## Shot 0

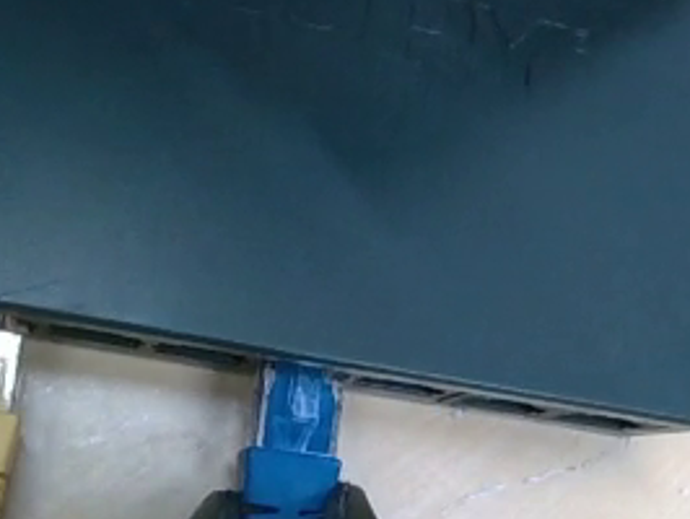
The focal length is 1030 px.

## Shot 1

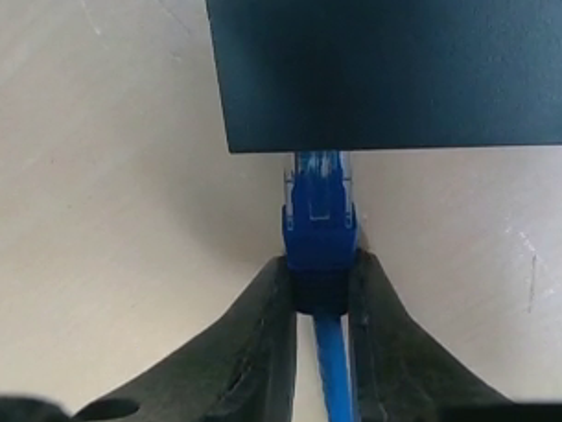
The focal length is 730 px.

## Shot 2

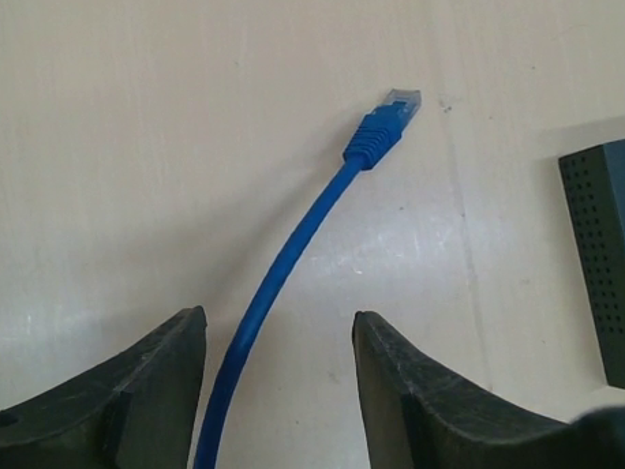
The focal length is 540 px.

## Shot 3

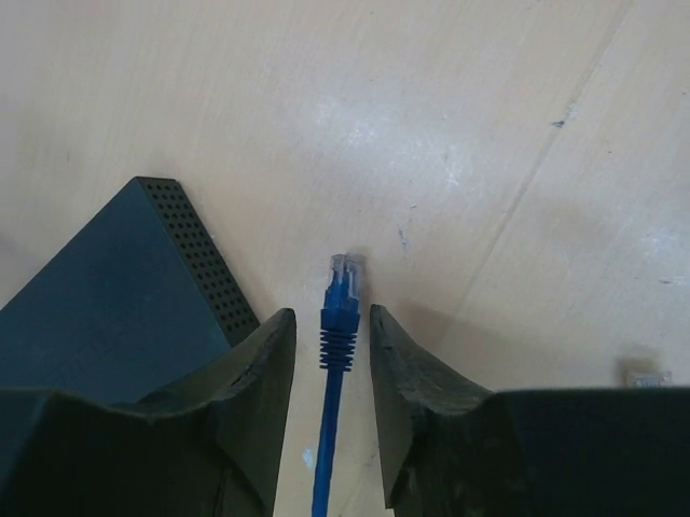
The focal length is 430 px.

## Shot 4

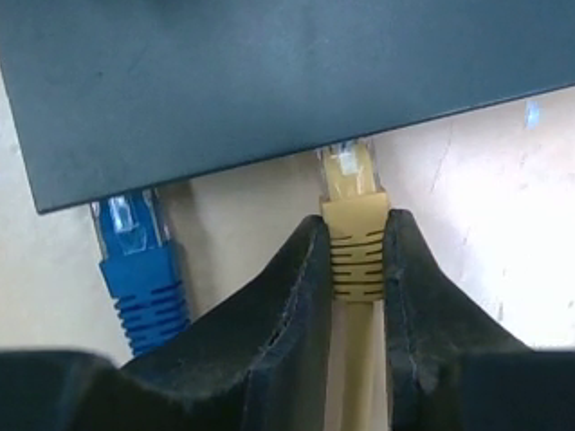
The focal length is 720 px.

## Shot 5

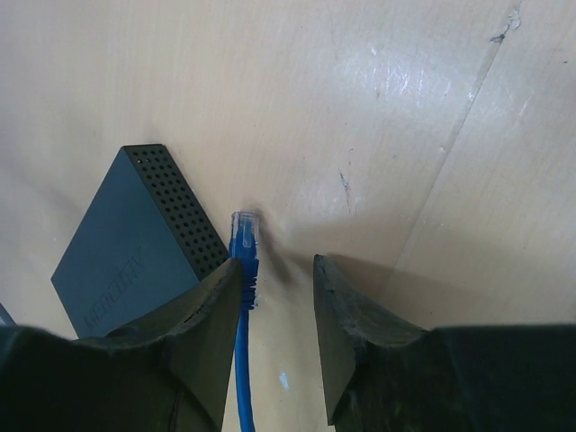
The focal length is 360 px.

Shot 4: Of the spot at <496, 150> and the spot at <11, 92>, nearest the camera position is the spot at <11, 92>.
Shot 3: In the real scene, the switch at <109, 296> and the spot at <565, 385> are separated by 7.4 inches, point to point.
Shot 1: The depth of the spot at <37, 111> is 5.5 inches.
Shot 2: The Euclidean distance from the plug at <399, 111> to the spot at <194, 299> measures 3.9 inches.
